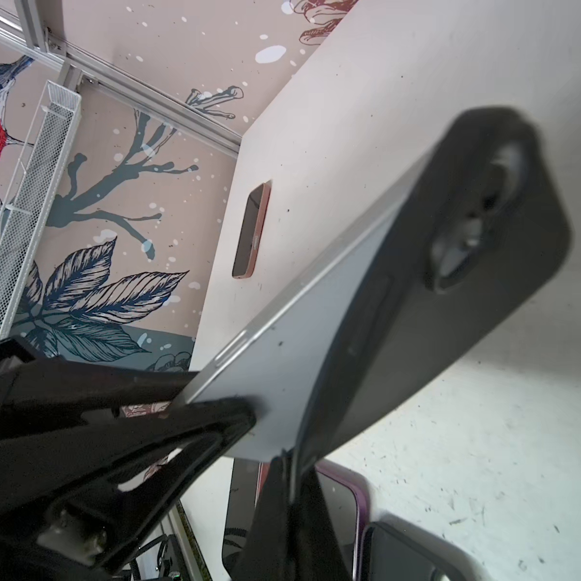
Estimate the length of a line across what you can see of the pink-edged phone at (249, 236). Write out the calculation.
True size ~ 15.0 cm
Opposite edges: (241, 278), (260, 184)
Size in pixels = sqrt((260 - 241)**2 + (278 - 184)**2) = 96 px
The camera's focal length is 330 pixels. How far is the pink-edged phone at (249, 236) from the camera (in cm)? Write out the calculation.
Distance = focal length * true size / size in pixels = 330 * 15.0 / 96 = 51.6 cm
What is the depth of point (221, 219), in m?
0.82
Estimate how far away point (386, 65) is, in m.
0.34
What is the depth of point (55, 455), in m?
0.10
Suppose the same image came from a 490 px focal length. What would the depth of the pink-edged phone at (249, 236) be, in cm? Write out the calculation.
Distance = focal length * true size / size in pixels = 490 * 15.0 / 96 = 76.6 cm
